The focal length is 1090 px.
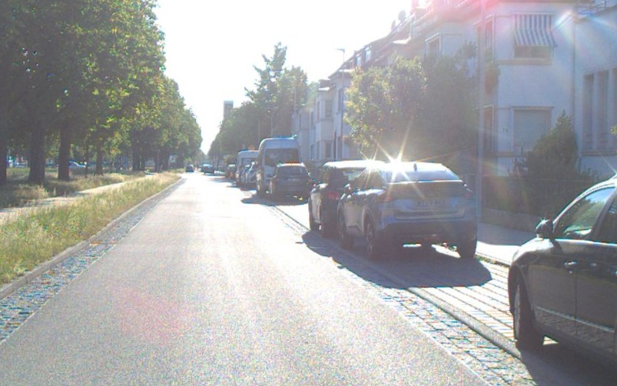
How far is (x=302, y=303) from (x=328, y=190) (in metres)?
11.7

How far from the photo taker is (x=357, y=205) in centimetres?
1953

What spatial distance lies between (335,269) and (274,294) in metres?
3.84

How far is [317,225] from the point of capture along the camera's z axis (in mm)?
26620

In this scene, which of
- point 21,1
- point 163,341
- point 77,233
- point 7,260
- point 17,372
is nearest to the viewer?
point 17,372

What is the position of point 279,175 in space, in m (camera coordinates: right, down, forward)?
(-1.19, -0.69, 44.34)

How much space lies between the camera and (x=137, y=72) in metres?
53.8

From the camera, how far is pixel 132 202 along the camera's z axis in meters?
36.7

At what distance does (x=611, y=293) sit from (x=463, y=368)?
157 cm

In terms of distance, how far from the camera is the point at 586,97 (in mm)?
26731

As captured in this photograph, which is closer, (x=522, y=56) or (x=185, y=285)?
(x=185, y=285)

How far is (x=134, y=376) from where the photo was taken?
7816 mm

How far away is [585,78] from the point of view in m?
26.7

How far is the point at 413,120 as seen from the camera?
37.3 m

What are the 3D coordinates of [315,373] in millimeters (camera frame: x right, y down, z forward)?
(47, 1274, 8159)

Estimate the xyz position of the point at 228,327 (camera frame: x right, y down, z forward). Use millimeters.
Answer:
(-748, 1189, 10125)

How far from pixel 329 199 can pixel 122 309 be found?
40.9ft

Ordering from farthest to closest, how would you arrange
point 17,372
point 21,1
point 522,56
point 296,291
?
1. point 522,56
2. point 21,1
3. point 296,291
4. point 17,372

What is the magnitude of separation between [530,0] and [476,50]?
3.50 meters

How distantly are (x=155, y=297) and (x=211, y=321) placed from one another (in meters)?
2.18

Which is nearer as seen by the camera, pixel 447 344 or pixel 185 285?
pixel 447 344

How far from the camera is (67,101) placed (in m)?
54.5
